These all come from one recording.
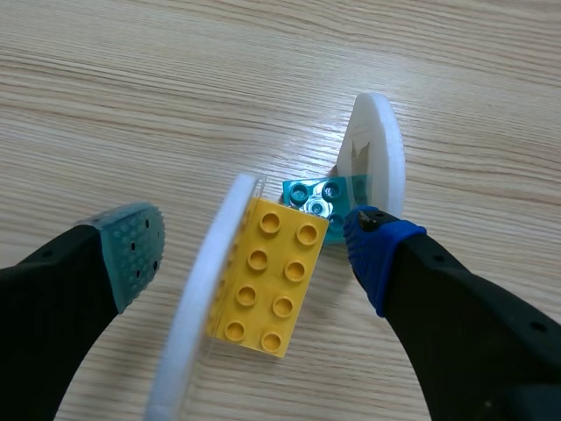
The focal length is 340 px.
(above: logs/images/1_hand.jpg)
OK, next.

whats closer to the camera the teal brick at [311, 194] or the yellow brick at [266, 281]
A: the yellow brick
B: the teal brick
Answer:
A
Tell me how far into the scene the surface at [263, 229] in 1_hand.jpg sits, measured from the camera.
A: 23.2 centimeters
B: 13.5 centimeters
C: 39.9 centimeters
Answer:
B
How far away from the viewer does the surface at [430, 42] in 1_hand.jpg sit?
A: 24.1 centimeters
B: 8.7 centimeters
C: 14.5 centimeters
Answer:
A
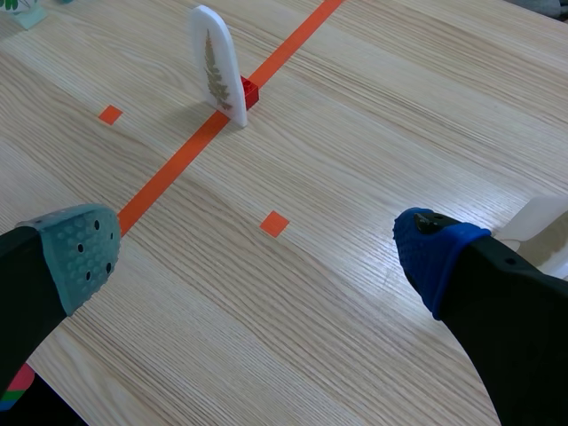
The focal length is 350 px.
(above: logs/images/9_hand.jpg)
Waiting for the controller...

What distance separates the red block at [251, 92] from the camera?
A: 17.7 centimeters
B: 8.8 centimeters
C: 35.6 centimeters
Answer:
C
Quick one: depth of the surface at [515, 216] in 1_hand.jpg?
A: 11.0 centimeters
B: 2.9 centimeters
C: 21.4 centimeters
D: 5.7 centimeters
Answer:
C
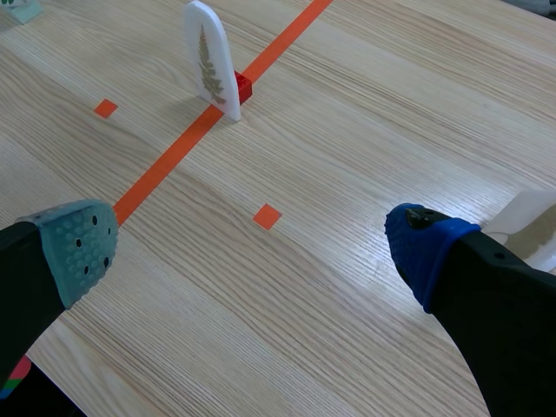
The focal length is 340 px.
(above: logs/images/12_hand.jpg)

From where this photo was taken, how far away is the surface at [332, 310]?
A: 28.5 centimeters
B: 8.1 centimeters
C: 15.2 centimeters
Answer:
A
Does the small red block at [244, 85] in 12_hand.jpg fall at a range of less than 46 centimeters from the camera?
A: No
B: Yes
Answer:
B
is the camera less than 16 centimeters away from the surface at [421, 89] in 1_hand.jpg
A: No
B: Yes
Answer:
A
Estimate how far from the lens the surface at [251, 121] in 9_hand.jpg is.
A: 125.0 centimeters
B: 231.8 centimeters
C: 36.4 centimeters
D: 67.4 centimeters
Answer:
C
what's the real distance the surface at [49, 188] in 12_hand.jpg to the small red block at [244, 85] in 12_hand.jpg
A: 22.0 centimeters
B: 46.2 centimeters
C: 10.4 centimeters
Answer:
A
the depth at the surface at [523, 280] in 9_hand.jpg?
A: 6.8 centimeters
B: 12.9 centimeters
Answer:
A
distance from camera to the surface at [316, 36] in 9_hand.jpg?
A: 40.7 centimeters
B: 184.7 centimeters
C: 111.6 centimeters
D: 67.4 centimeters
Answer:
A
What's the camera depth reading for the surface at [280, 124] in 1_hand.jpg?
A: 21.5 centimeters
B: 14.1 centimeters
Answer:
A
